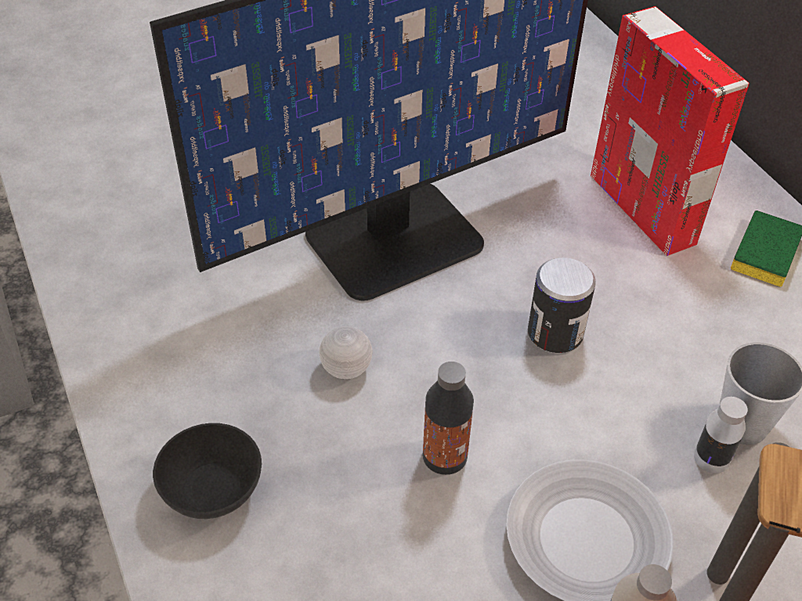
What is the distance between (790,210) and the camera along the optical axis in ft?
4.920

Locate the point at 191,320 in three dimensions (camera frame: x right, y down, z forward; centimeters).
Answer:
(-28.0, 2.7, 133.6)

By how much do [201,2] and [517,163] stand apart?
71.7cm

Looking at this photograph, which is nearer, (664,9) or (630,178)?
(630,178)

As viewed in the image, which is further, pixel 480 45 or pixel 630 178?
pixel 630 178

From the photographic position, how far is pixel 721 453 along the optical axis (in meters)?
1.155

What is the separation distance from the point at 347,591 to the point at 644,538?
335 mm

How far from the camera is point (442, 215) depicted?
1.467 meters

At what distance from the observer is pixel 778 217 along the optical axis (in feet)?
4.759

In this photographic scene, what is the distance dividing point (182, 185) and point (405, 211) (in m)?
0.364

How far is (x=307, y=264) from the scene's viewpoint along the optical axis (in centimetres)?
141.0

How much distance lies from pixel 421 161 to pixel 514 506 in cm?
49.0

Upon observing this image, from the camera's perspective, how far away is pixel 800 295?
54.44 inches

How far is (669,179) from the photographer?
1365 mm

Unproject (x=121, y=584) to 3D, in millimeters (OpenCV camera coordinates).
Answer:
(-508, 515, 1816)

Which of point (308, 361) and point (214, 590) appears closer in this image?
point (214, 590)

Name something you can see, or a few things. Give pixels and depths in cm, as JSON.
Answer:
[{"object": "ball", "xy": [345, 352], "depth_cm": 122.6}, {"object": "cup", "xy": [764, 381], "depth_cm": 121.6}]

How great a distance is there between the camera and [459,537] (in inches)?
44.25
